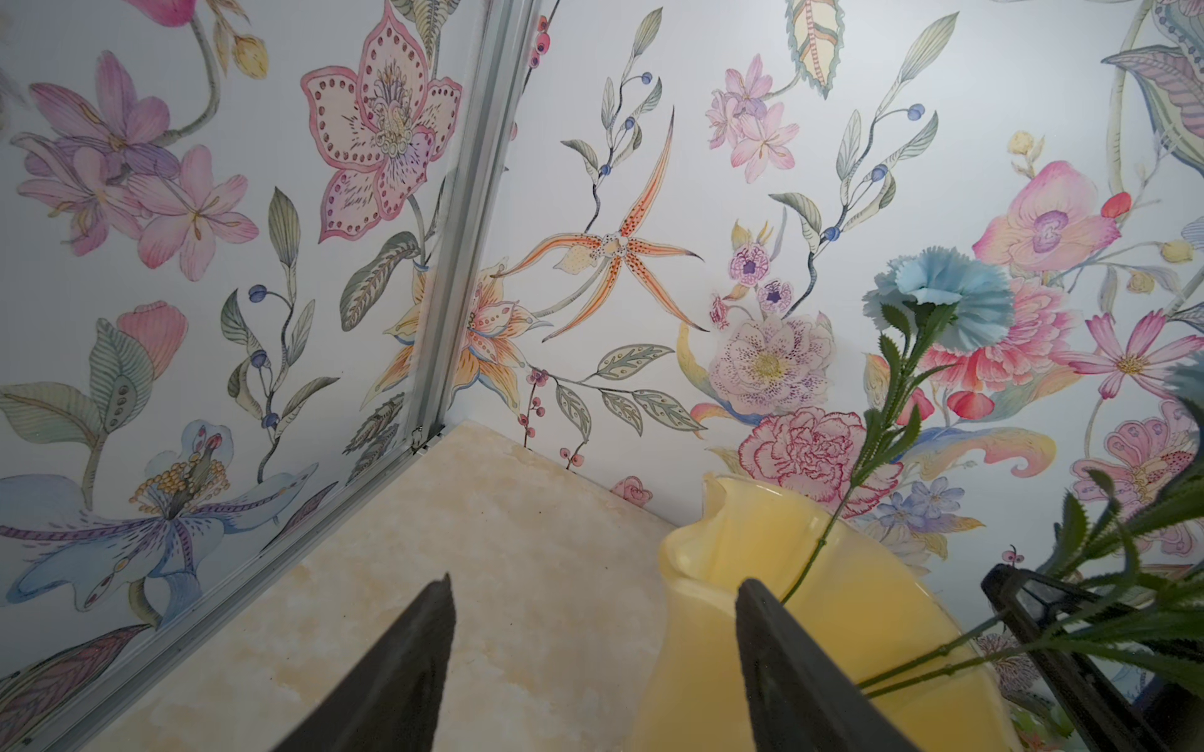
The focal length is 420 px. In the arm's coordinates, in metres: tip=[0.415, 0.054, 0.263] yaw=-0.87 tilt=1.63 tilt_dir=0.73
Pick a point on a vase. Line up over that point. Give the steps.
Vase: at (863, 606)
Where the gripper would land: below the image
Offset right in the image: about 0.161 m
Offset up in the image: about 0.083 m
Image right, in the arm's axes = (cos(yaw), sin(yaw)) = (cos(-0.87), sin(-0.87)) = (0.645, -0.764)
Image up, in the arm's axes = (-sin(yaw), cos(yaw)) = (0.764, 0.645)
Move = offset right * image right + offset up * image up = 0.161 * (0.645, -0.764) + 0.083 * (0.764, 0.645) = (0.167, -0.069) m
Target = tip + move = (0.415, 0.054) + (0.167, -0.069) = (0.582, -0.015) m
Length of the move = sqrt(0.167^2 + (-0.069)^2) = 0.181 m
Lined up before moving (within 0.02 m)? 0.181 >= 0.02, so no
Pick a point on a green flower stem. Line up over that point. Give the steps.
Green flower stem: at (190, 129)
Where the gripper would land: below the image
Offset right in the image: about -0.230 m
Offset up in the image: about 0.173 m
Image right, in the arm's axes = (cos(yaw), sin(yaw)) = (cos(-0.87), sin(-0.87)) = (0.645, -0.764)
Image up, in the arm's axes = (-sin(yaw), cos(yaw)) = (0.764, 0.645)
Move = offset right * image right + offset up * image up = -0.230 * (0.645, -0.764) + 0.173 * (0.764, 0.645) = (-0.016, 0.287) m
Target = tip + move = (0.415, 0.054) + (-0.016, 0.287) = (0.399, 0.341) m
Length of the move = sqrt((-0.016)^2 + 0.287^2) = 0.287 m
Lined up before moving (within 0.02 m)? 0.287 >= 0.02, so no
